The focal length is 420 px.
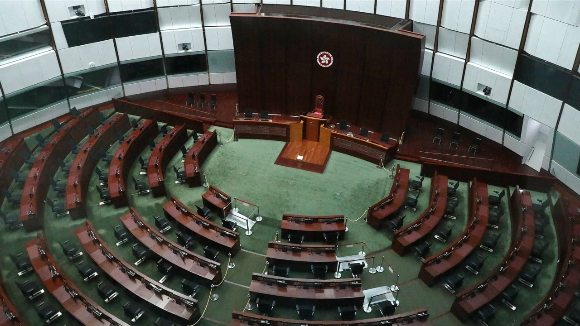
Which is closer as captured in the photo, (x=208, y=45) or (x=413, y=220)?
(x=413, y=220)

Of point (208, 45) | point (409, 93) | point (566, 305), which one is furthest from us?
point (208, 45)

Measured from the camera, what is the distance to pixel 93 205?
1191 cm

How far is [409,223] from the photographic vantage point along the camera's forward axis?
11383 millimetres

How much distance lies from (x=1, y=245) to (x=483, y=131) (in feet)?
47.4

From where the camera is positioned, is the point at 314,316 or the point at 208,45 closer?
the point at 314,316

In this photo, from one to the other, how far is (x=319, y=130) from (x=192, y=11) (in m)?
6.75

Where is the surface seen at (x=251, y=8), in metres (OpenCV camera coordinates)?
(-1.46, -5.91, 16.05)

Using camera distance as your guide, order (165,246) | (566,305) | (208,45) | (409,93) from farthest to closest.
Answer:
(208,45) → (409,93) → (165,246) → (566,305)

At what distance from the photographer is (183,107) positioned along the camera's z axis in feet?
51.5

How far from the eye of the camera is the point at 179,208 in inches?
440

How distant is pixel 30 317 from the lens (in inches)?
354

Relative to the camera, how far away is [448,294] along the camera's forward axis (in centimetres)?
967

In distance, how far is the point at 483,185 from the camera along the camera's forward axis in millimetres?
12242

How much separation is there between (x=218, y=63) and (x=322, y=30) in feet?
17.1

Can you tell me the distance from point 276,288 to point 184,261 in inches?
88.7

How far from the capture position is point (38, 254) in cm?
974

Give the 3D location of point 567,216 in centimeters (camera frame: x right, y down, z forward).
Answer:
(706, 135, 1066)

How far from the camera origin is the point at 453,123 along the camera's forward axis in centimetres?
1468

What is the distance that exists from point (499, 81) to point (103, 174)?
40.3 ft

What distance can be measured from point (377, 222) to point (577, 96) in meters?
5.99

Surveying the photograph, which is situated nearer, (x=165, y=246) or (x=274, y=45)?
(x=165, y=246)

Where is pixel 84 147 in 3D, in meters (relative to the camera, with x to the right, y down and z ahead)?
(-6.44, -0.48, 13.16)
